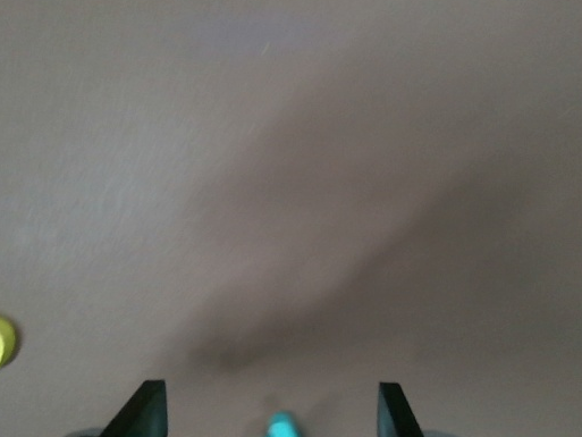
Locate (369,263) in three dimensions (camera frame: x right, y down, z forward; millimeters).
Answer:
(33, 19, 181)

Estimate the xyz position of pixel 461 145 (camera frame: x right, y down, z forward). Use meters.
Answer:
(0.069, -0.029, 0.177)

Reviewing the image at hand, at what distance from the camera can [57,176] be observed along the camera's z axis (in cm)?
17.4

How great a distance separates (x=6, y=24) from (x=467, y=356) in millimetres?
226

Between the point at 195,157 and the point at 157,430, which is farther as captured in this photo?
the point at 195,157

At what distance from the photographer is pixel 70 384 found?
183 millimetres

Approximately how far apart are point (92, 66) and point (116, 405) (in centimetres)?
13.8

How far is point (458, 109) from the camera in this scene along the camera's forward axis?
17.5cm

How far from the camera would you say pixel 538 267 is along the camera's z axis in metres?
0.184

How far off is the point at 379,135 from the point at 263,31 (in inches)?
2.35

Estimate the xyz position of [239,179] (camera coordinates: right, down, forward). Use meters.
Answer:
(-0.020, -0.015, 0.176)

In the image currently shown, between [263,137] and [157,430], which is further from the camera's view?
[263,137]

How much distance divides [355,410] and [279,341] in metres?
0.047

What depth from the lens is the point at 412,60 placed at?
0.173 meters

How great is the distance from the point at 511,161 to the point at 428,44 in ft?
0.190

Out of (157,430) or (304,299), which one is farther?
(304,299)

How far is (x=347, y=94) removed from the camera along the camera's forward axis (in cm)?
17.3

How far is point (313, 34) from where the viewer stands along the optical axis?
0.560 feet

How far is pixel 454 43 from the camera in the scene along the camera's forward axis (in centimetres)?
17.2

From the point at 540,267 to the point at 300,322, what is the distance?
0.106 meters

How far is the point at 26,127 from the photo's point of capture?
171 mm
